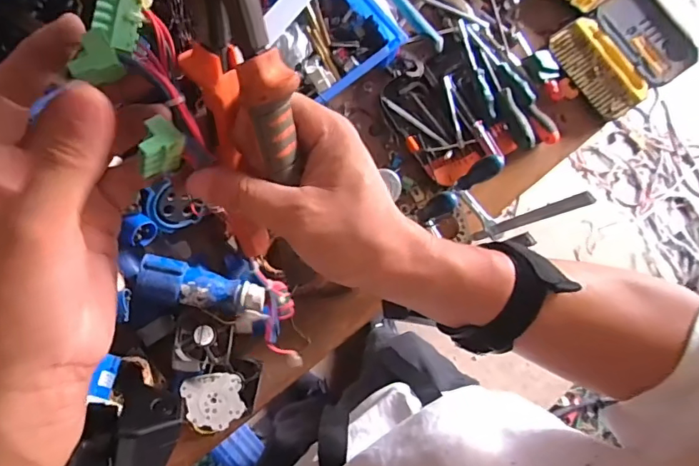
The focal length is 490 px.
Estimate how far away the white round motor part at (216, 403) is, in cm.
72.2
